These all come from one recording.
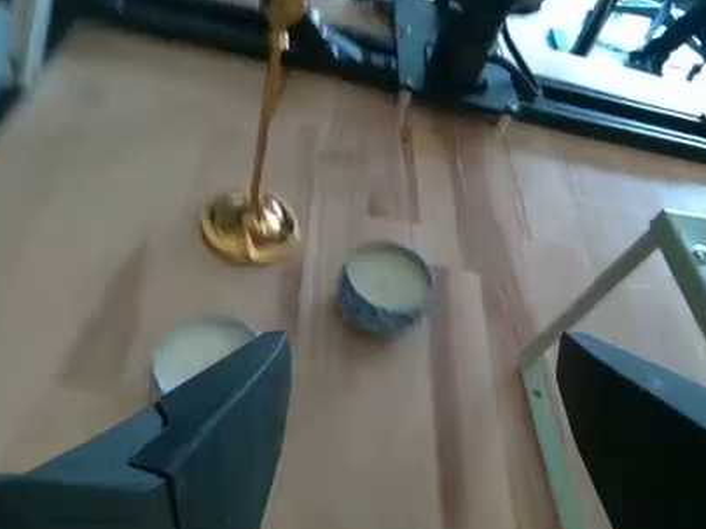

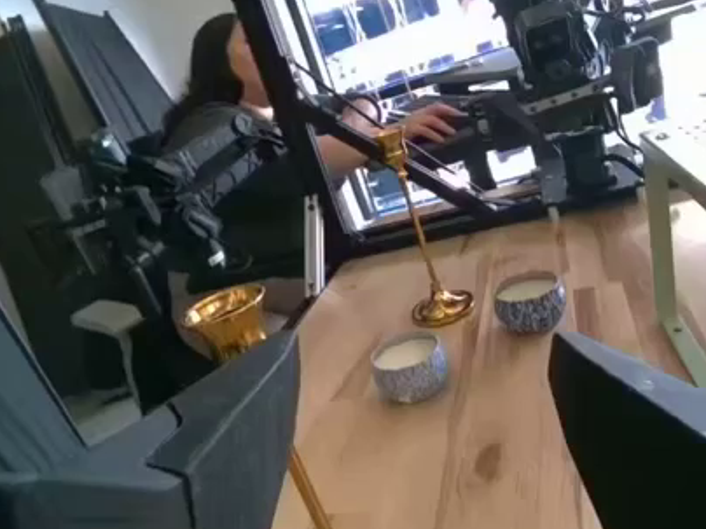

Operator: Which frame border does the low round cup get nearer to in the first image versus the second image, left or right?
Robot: Left
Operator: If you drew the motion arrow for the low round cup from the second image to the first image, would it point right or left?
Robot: Left
